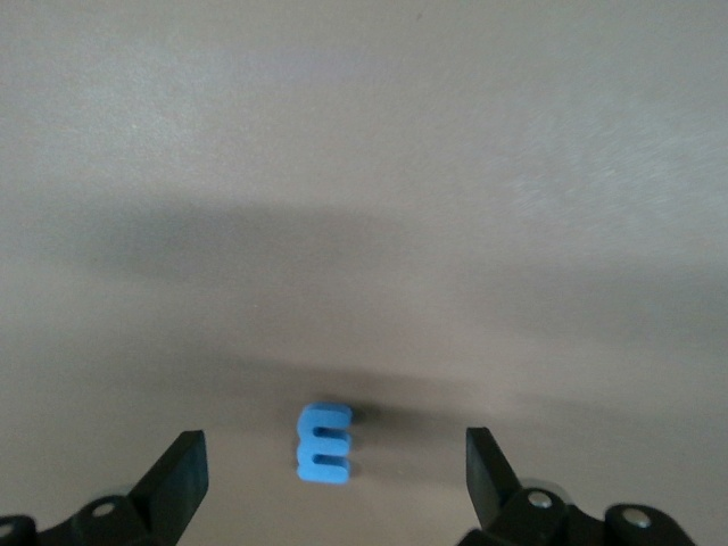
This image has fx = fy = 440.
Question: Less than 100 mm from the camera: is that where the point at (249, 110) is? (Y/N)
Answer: N.

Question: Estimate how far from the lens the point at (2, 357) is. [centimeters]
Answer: 22.0

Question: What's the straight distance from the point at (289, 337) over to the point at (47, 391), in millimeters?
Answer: 131

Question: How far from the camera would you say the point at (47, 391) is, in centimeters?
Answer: 22.1

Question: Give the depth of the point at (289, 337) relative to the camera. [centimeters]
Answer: 20.4

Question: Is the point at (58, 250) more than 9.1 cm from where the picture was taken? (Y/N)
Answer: Y.

